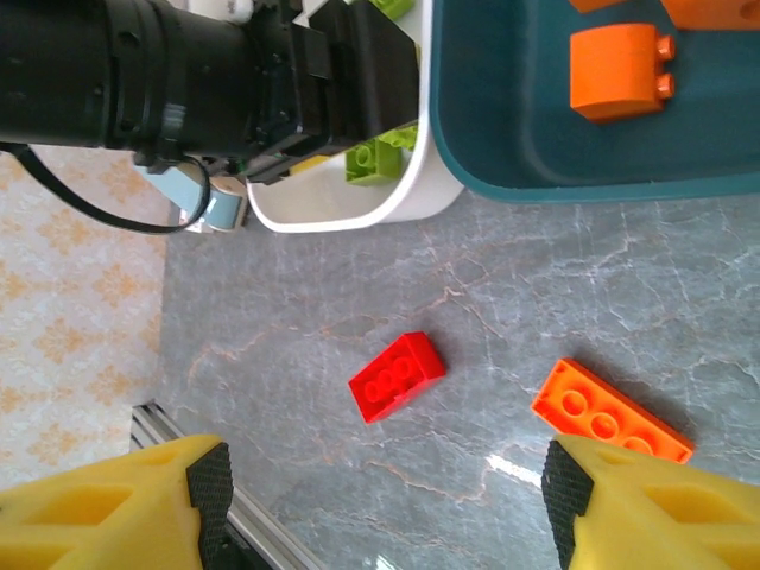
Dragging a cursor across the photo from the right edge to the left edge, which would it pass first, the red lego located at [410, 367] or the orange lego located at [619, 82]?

The orange lego.

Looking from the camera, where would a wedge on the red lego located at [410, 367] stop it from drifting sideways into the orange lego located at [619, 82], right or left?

Right.

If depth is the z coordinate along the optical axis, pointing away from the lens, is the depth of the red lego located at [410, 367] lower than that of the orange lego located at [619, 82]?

No.

